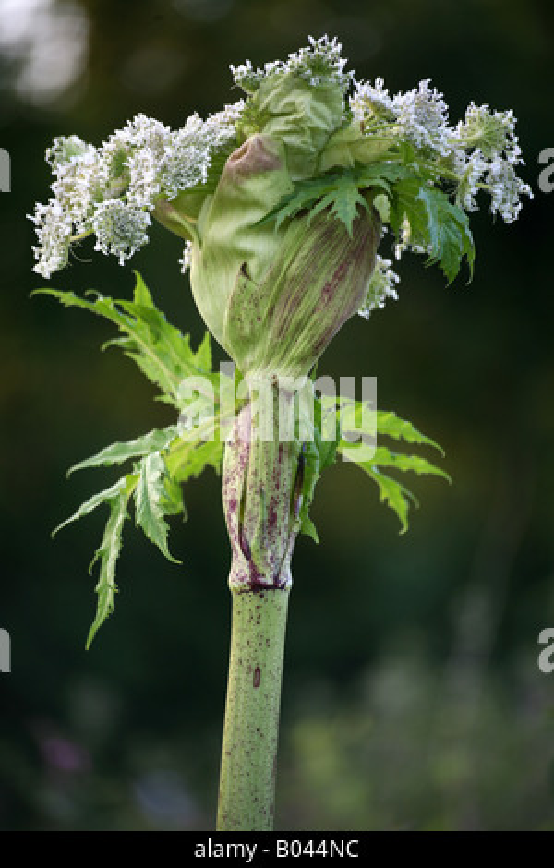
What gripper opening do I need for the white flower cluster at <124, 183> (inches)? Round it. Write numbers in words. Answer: three inches
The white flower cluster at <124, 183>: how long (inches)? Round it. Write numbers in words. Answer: six inches
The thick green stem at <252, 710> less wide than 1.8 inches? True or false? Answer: true
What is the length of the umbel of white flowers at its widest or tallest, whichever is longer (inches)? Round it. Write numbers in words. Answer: twelve inches
